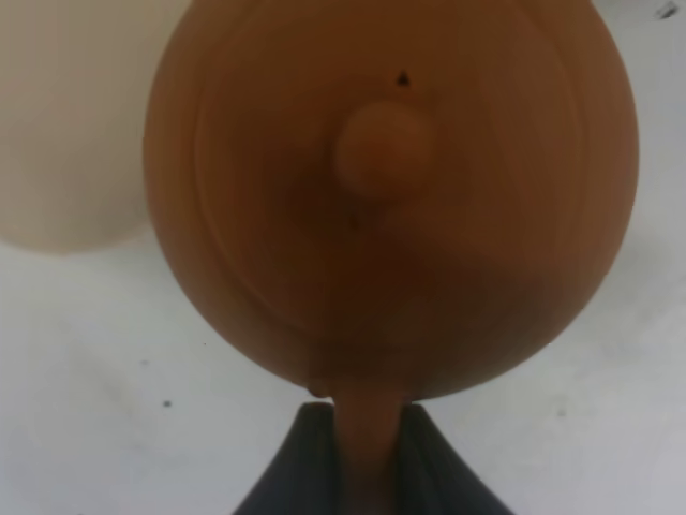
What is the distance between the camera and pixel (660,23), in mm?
167 mm
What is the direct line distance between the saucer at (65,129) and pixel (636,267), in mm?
176 mm
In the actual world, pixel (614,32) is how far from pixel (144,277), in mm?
159 mm
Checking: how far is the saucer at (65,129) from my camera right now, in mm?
207 mm
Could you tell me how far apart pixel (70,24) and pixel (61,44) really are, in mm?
7 mm
